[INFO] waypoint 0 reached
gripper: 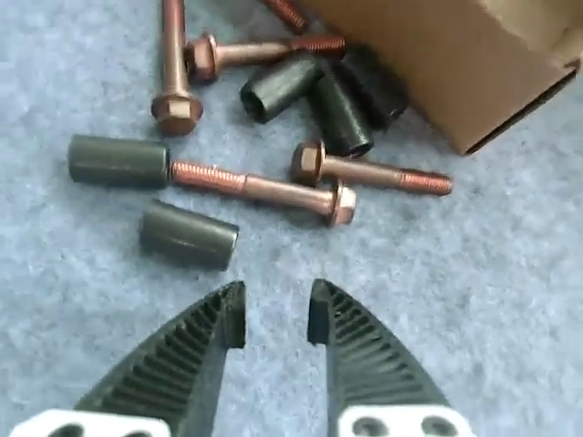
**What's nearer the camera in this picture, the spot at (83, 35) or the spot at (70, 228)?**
spot at (70, 228)

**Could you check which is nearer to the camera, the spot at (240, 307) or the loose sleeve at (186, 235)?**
spot at (240, 307)

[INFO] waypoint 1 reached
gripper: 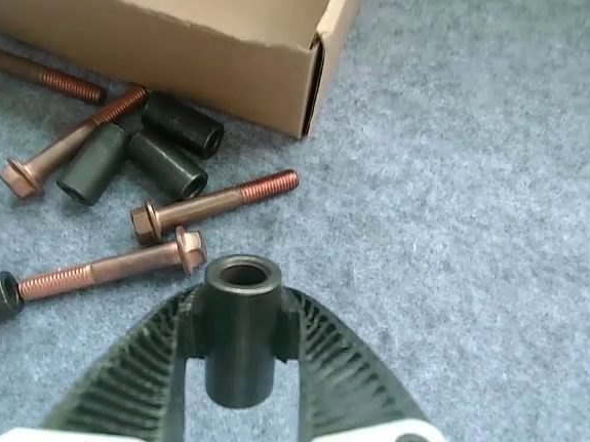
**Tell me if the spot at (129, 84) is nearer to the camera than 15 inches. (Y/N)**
Y

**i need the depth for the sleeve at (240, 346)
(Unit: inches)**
4.5

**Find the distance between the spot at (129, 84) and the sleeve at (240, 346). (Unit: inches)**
6.3

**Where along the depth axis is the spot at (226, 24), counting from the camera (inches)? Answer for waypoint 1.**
9.5

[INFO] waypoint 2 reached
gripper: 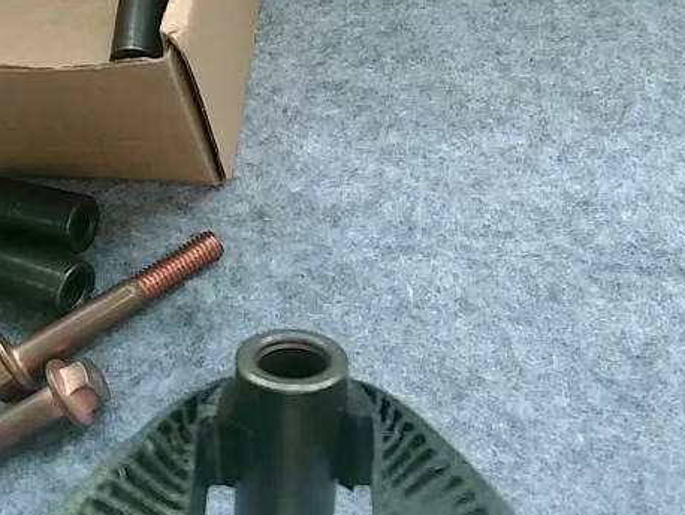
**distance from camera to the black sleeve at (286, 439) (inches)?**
4.3

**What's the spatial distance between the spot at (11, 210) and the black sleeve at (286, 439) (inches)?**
5.4

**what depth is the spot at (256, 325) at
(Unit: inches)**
7.9

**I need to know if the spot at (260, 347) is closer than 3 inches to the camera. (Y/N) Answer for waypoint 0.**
N

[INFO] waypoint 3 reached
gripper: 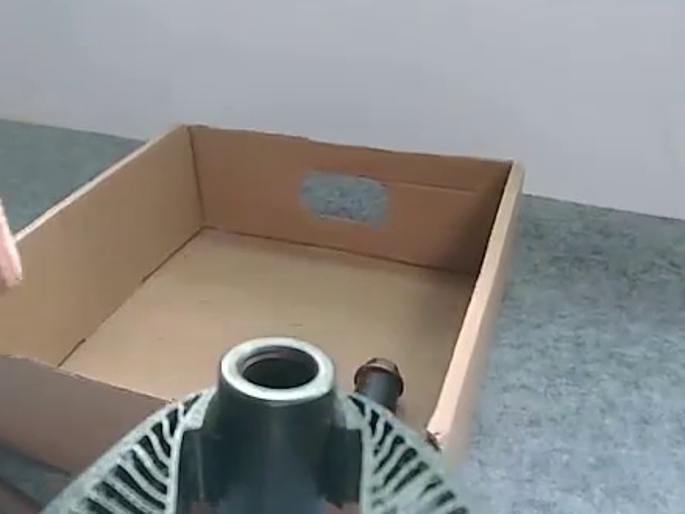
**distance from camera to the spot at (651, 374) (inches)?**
12.2

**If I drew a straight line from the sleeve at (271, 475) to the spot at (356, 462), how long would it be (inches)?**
0.5

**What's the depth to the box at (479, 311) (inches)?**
9.4

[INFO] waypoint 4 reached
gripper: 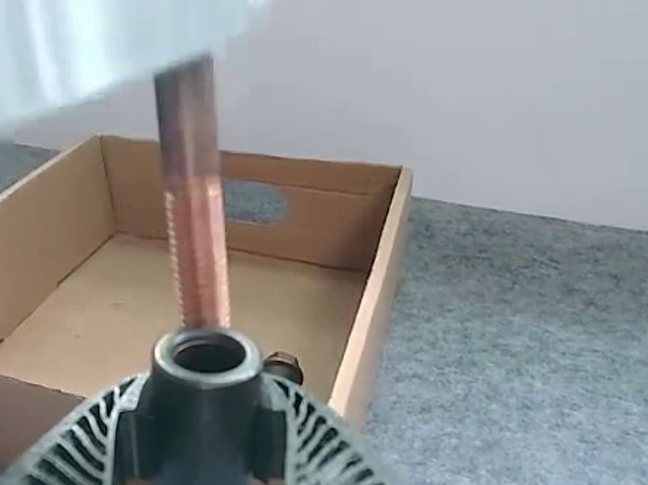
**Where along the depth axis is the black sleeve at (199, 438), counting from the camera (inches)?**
4.1

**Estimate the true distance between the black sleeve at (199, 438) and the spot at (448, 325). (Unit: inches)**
10.0

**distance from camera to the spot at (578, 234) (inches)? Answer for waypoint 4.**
16.8

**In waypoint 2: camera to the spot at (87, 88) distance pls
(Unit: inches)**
6.9

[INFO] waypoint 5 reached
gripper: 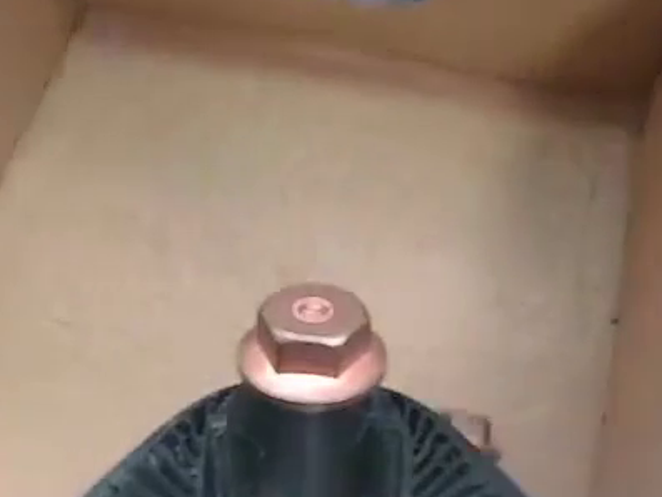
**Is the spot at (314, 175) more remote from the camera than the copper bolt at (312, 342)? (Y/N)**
Y

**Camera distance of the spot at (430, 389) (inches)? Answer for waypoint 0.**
3.3

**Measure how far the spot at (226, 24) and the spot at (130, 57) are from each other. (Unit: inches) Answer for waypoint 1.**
2.6

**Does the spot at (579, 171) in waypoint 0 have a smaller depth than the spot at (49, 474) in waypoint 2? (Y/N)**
N

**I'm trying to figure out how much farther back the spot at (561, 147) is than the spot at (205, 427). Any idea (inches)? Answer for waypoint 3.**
12.3

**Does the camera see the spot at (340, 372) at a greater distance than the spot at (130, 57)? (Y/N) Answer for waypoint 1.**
N

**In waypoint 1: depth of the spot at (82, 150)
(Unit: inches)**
7.7

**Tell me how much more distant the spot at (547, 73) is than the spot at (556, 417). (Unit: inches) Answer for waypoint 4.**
4.3

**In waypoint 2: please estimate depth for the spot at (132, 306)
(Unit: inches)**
7.8

